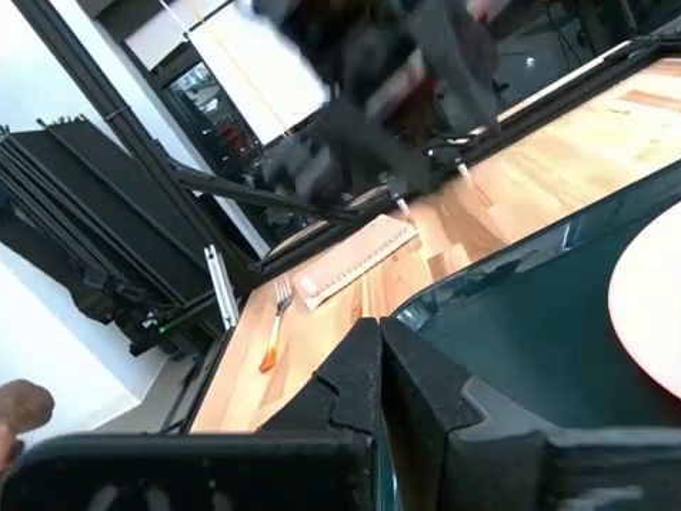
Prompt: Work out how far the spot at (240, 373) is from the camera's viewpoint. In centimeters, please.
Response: 57.9 centimeters or so.

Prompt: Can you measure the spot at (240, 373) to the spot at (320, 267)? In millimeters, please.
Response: Looks like 209 millimeters.

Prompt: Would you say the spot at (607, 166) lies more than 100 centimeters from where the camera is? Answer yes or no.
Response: No.

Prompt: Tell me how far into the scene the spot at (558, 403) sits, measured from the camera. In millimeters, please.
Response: It's 286 millimeters away.

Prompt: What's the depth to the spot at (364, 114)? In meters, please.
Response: Estimated at 0.263 meters.

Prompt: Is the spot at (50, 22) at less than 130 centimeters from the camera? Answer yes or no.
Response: Yes.

